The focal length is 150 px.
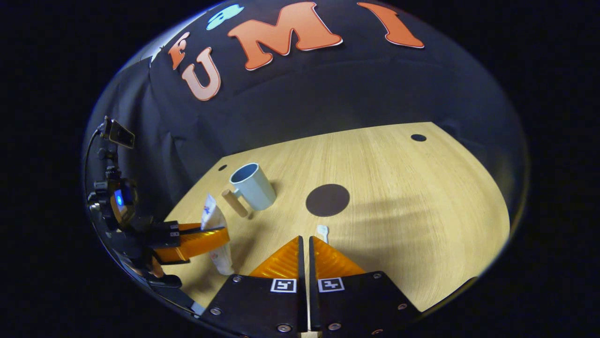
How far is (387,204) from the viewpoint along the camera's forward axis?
8.47 inches

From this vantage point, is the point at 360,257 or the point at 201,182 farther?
the point at 201,182

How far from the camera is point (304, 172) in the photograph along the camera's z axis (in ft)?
1.21

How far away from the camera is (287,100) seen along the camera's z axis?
47.7cm

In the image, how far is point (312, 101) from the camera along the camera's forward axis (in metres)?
0.46

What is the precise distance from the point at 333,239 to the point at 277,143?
51.4cm

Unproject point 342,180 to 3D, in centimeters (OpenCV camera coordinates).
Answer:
(8.6, 1.8, 30.3)

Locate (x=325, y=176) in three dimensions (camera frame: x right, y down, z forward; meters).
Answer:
(0.054, 0.007, 0.334)

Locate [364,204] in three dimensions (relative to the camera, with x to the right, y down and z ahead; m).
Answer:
(0.108, 0.060, 0.235)

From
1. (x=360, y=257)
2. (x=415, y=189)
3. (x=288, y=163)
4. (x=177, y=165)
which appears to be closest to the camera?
(x=360, y=257)

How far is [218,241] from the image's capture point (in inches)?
5.77

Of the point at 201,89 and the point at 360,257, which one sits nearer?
the point at 360,257

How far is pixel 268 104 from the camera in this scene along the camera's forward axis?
507 mm

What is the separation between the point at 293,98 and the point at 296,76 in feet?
0.30

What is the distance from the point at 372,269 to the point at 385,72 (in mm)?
539

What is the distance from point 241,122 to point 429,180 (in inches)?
27.08

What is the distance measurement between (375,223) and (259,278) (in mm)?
192

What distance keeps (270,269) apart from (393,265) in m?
0.16

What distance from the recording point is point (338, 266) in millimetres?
83

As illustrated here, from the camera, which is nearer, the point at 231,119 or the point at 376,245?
the point at 376,245

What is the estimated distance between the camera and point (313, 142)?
0.51 m

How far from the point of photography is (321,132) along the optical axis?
21.44 inches

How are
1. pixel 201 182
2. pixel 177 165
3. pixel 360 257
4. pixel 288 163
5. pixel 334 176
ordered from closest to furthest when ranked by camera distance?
pixel 360 257 → pixel 334 176 → pixel 288 163 → pixel 201 182 → pixel 177 165
